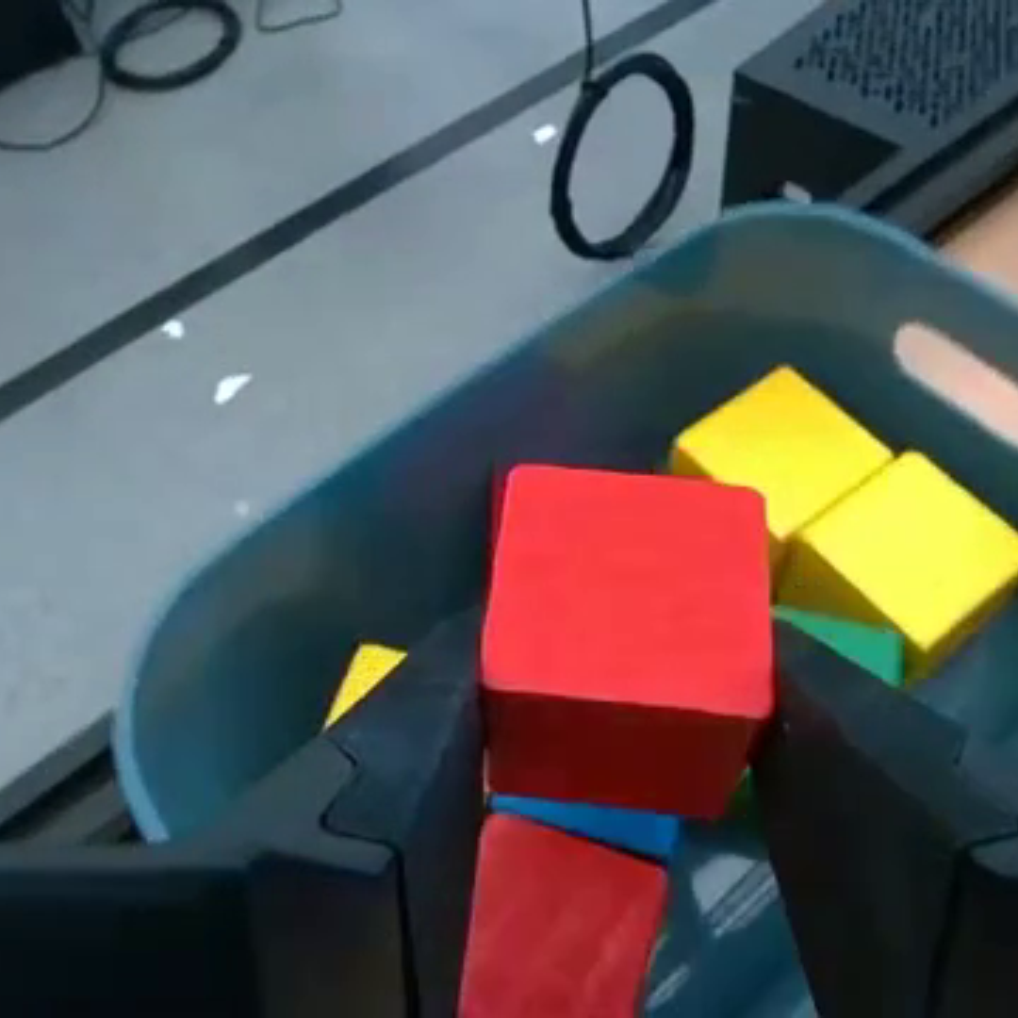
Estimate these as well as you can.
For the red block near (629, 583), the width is 3 cm.
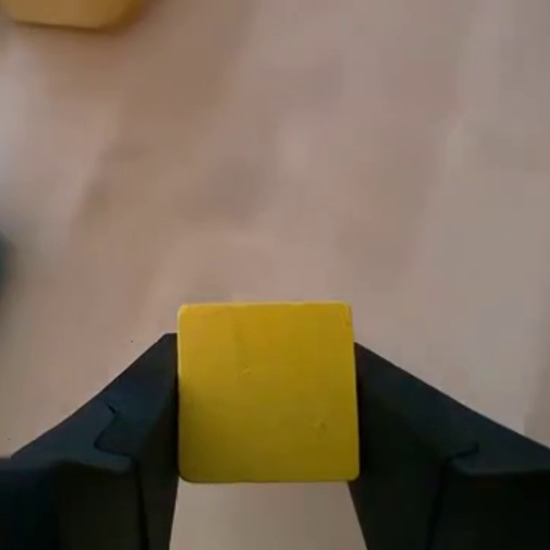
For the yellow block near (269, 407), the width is 3 cm.
